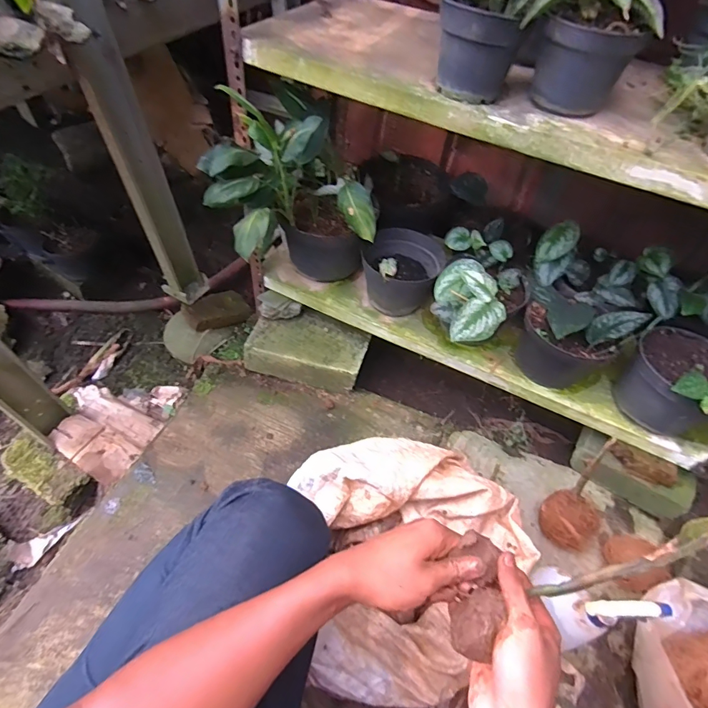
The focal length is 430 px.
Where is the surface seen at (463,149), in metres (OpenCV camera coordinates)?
(0.273, -0.510, 1.075)

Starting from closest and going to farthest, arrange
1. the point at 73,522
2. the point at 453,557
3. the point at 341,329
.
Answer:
1. the point at 453,557
2. the point at 73,522
3. the point at 341,329

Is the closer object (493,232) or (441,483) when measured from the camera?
(441,483)

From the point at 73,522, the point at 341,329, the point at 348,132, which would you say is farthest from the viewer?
the point at 348,132

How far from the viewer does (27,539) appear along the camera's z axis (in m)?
0.82

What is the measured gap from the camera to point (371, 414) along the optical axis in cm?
95.9

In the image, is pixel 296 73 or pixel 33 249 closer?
pixel 296 73

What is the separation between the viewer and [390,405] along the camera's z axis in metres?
0.98

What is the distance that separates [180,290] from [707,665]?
3.769 ft

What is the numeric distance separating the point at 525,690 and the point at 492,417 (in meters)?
0.79

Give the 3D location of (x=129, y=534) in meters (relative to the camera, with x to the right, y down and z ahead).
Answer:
(-0.403, 0.324, 0.773)

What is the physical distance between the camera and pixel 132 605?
47.9 centimetres

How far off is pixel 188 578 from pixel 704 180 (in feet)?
2.40

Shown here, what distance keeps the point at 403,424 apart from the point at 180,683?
671mm

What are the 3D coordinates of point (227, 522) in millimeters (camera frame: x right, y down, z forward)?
(-146, 194, 497)

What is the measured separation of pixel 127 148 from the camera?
81.7cm

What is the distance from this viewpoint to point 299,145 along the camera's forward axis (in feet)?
2.11

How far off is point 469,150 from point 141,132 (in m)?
0.74

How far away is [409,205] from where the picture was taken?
3.566 ft

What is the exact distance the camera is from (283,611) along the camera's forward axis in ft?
1.20

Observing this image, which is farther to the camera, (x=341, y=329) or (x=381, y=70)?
(x=341, y=329)

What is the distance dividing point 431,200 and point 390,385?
0.49 m

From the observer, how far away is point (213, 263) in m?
1.40
